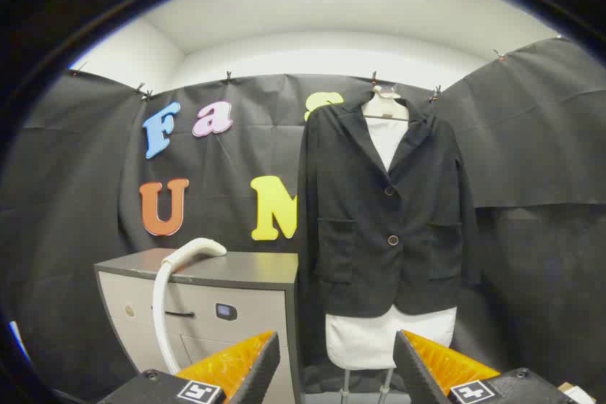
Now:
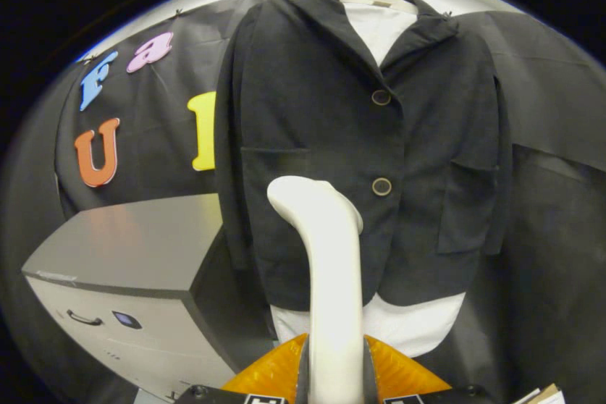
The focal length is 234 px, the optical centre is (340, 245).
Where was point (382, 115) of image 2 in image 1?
[391, 199]
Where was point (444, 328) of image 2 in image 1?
[447, 333]
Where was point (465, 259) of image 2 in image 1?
[448, 283]
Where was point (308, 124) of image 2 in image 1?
[354, 207]
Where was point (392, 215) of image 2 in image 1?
[400, 256]
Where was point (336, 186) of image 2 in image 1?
[369, 240]
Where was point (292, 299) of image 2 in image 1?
[343, 309]
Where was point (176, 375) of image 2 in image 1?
hidden
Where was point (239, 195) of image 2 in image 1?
[311, 245]
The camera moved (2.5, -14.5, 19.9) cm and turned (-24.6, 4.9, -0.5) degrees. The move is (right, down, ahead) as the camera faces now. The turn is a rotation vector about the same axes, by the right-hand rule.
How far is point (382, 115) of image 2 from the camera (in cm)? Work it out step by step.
In image 1: (391, 199)
Lens distortion: too large to triangulate
Depth ≈ 22.4 cm
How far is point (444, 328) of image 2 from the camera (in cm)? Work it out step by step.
In image 1: (447, 333)
Lens distortion: too large to triangulate
Depth ≈ 38.2 cm
